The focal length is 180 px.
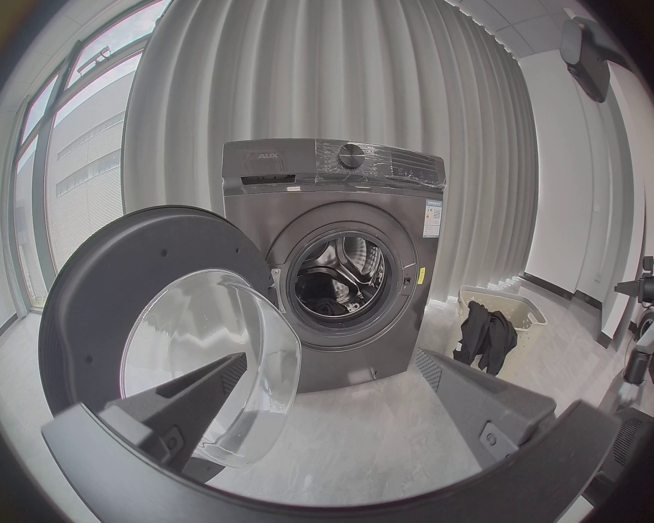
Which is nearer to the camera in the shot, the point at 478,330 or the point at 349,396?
the point at 478,330

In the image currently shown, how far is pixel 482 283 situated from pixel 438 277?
65.4cm

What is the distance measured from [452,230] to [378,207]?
0.942m

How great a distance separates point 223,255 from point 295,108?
2.622 feet

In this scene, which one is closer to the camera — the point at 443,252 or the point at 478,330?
the point at 478,330

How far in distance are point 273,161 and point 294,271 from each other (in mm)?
265

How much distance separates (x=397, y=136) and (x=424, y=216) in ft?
2.106

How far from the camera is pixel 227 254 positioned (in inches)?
10.02

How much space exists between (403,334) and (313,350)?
0.319 metres

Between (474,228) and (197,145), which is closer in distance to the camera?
(197,145)

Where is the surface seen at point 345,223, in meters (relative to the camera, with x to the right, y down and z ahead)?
(0.046, -0.094, 0.443)

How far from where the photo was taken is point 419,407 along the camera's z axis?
0.515 meters

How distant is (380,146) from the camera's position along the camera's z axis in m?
0.391

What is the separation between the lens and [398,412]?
0.512m

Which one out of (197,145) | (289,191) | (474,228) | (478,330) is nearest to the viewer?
(289,191)

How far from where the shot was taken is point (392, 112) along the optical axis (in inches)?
28.96

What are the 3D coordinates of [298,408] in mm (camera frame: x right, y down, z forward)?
(-105, 541, 545)

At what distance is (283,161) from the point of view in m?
0.358

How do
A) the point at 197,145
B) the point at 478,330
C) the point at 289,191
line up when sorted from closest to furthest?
1. the point at 289,191
2. the point at 478,330
3. the point at 197,145

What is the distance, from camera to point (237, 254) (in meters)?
0.277

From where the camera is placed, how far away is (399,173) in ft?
1.332

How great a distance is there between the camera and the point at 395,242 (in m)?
0.481

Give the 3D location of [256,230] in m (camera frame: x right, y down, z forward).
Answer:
(-0.164, -0.072, 0.403)
